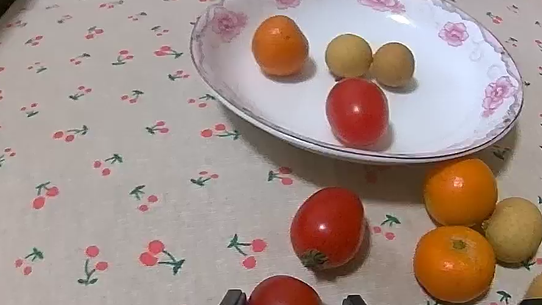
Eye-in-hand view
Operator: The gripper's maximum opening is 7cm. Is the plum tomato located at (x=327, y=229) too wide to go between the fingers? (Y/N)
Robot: N
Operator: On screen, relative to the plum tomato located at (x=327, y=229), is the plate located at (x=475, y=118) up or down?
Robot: Up
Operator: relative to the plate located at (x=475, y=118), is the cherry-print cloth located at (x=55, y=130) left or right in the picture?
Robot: Left
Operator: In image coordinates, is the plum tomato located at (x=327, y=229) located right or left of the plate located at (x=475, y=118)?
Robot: Left
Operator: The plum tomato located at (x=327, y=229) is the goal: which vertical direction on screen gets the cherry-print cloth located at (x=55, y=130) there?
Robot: Down
